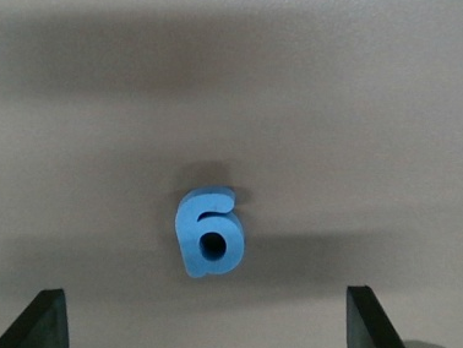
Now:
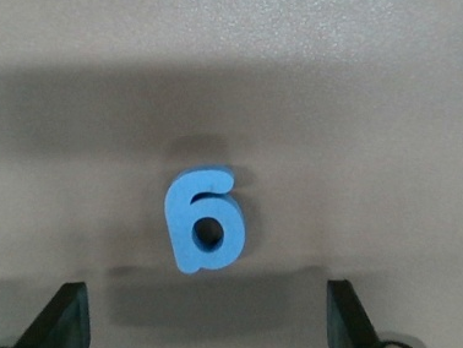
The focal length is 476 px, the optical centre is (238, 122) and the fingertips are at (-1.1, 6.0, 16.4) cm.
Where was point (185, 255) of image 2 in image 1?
[193, 263]
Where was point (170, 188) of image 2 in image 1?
[179, 208]
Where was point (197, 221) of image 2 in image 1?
[203, 235]
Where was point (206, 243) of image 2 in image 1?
[211, 253]
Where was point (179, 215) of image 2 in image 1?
[187, 230]
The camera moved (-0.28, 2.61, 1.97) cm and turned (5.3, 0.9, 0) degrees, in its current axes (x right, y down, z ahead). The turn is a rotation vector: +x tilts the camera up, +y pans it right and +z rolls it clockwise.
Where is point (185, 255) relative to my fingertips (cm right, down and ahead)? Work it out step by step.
Match in image 1: (193, 263)
Lens distortion: small
Corrected for the turn = (193, 263) rotated by (-5.3, -0.9, 0) degrees = (184, 313)
Parallax in y = 313 − 255 = 58 px
Pixels from centre = 313 − 122 = 191 px
Depth = (focal length × move down − pixels from centre × move ahead) / parallax = (476 × 2.61 − 191 × 1.97) / 58 = (1242.36 − 376.27) / 58 = 866.09 / 58 = 14.9 cm
Right of the camera = (x − centre x) × depth / focal length = (185 − 238) × 14.9 / 476 = -1.7 cm
Down from the camera = (y − centre y) × depth / focal length = (255 − 122) × 14.9 / 476 = 4.2 cm
Offset = (right, down, depth) − fingertips = (-1.7, 4.2, 14.9) − (-1.1, 6.0, 16.4) = (-0.6, -1.8, -1.5) cm
Between the fingers? no
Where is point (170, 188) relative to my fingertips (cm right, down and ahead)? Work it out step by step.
Match in image 1: (179, 208)
Lens distortion: small
Corrected for the turn = (179, 208) rotated by (-5.3, -0.9, 0) degrees = (170, 255)
Parallax in y = 255 − 188 = 67 px
Pixels from centre = 255 − 122 = 133 px
Depth = (focal length × move down − pixels from centre × move ahead) / parallax = (476 × 2.61 − 133 × 1.97) / 67 = (1242.36 − 262.01) / 67 = 980.35 / 67 = 14.6 cm
Right of the camera = (x − centre x) × depth / focal length = (170 − 238) × 14.6 / 476 = -2.1 cm
Down from the camera = (y − centre y) × depth / focal length = (188 − 122) × 14.6 / 476 = 2.0 cm
Offset = (right, down, depth) − fingertips = (-2.1, 2.0, 14.6) − (-1.1, 6.0, 16.4) = (-1.0, -4.0, -1.8) cm
Between the fingers? no
